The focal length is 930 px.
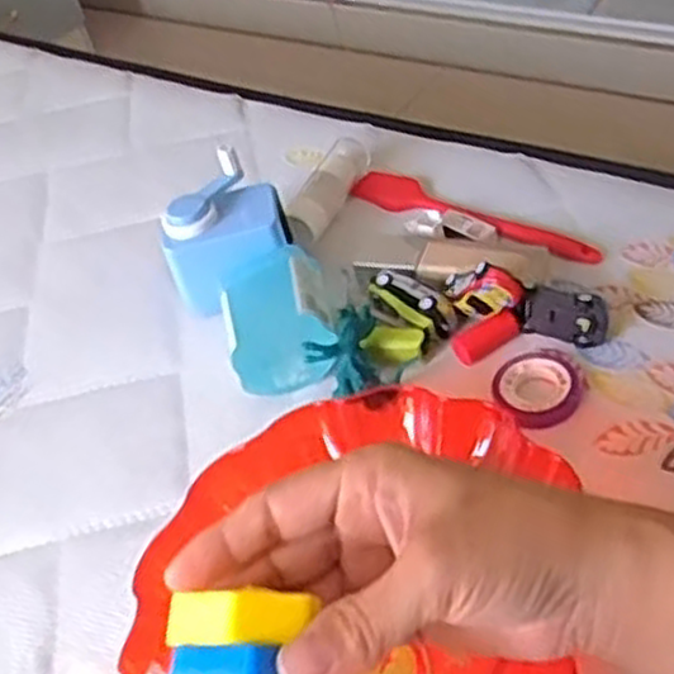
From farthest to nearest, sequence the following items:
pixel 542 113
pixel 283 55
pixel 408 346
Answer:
pixel 283 55
pixel 542 113
pixel 408 346

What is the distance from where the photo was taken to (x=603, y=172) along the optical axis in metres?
0.664

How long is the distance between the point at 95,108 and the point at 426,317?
1.455 feet

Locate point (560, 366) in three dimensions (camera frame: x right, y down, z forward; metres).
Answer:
(0.129, 0.017, 0.534)

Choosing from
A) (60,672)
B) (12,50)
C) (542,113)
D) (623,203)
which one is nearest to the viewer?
(60,672)

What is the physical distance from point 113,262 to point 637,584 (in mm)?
503

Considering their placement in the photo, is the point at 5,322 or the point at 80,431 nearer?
the point at 80,431

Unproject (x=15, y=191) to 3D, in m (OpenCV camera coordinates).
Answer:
(-0.260, -0.121, 0.785)

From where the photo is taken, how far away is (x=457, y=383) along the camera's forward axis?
552mm

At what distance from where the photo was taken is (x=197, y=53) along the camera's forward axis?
6.369ft

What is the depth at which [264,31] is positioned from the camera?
1.787 metres

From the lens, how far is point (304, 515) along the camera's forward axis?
318 millimetres

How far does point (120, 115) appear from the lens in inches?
33.05

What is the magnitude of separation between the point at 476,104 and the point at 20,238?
3.620 ft

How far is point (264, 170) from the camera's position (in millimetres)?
752

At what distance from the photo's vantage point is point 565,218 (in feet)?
2.116

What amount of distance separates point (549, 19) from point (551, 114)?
0.187 meters

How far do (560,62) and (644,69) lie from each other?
13.9 cm

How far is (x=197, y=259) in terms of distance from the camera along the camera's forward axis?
0.599m

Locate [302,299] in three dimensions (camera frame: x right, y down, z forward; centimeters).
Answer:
(-2.0, -2.3, 56.2)

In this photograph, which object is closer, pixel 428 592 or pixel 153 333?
pixel 428 592

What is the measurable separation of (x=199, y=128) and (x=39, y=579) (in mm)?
413
